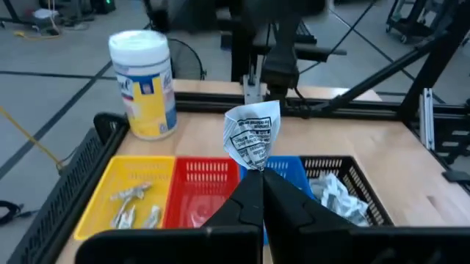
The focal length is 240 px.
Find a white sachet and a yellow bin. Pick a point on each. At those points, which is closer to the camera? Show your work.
White sachet: at (252, 125), depth ≈ 10.6 cm
Yellow bin: at (131, 171), depth ≈ 43.1 cm
Compare the depths: 10.6 < 43.1
Answer: white sachet
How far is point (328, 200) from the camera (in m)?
0.399
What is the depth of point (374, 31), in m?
4.125
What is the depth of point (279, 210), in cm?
7.3
